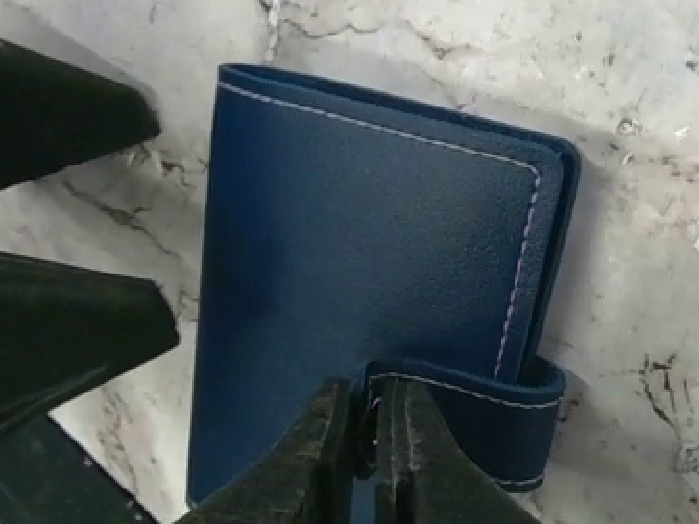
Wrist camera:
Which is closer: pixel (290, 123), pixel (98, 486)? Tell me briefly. Pixel (290, 123) and pixel (98, 486) differ in depth, and the closer of them is pixel (290, 123).
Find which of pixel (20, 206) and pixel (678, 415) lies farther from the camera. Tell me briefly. From the camera's viewpoint, the farther of pixel (20, 206) and pixel (678, 415) is pixel (20, 206).
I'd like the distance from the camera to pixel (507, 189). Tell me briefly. The camera is separated from pixel (507, 189) by 14.1 centimetres.
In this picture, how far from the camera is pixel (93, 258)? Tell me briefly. Looking through the camera, pixel (93, 258) is about 23.5 centimetres away.
